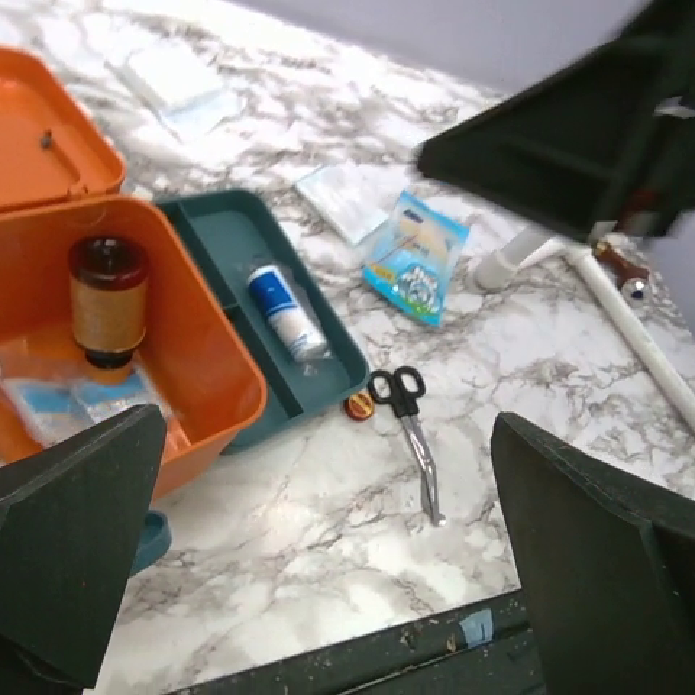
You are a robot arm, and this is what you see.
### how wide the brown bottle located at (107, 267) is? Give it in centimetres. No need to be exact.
4 cm

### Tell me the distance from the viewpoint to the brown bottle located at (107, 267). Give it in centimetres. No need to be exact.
33 cm

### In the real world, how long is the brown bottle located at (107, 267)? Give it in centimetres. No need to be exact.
9 cm

